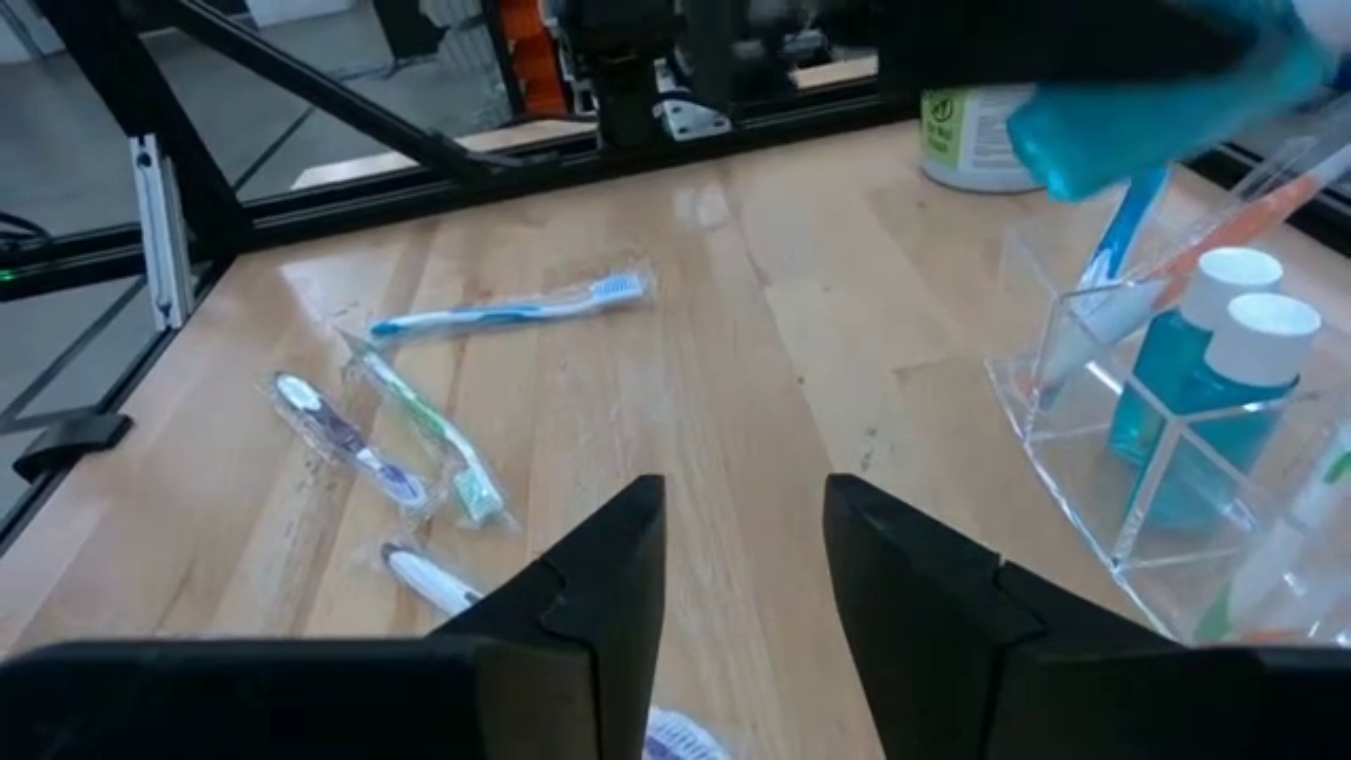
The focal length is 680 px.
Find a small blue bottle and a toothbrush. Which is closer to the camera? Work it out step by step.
Small blue bottle: at (1235, 271), depth ≈ 21.4 cm
Toothbrush: at (621, 288), depth ≈ 42.8 cm
Depths: 21.4 < 42.8
Closer: small blue bottle
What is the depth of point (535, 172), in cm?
57.4
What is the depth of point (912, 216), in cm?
46.1
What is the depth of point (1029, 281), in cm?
38.7
